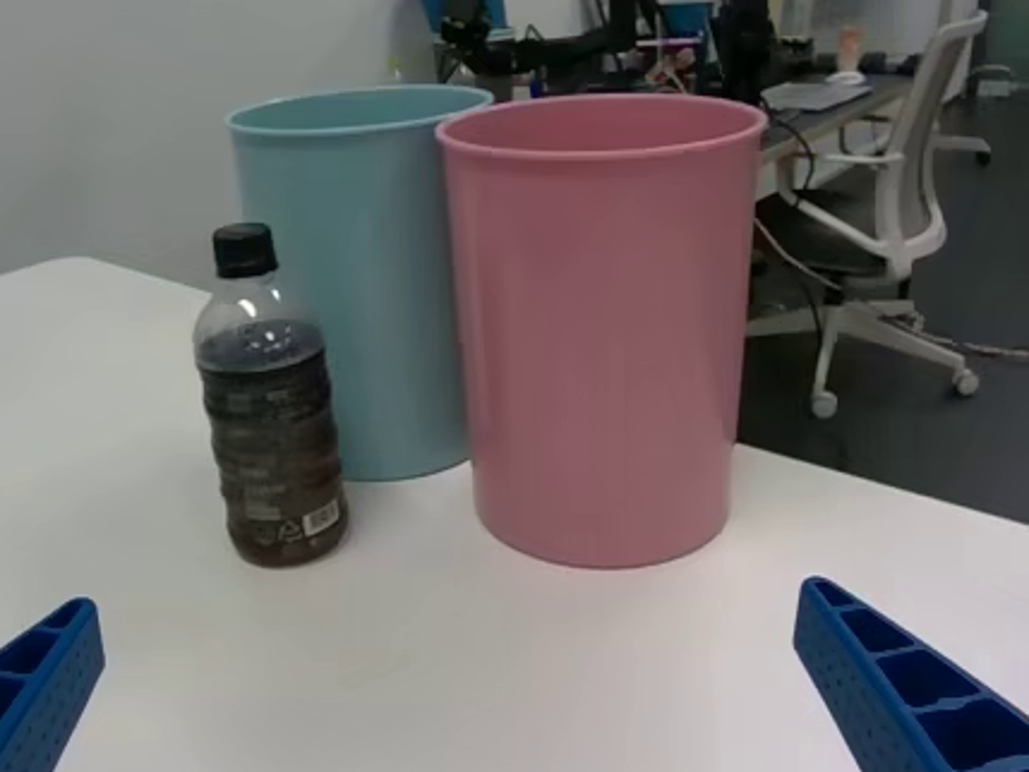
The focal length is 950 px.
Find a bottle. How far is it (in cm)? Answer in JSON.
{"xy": [272, 396], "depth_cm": 47.6}
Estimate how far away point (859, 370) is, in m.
2.57
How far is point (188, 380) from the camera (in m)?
0.76
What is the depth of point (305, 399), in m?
0.49
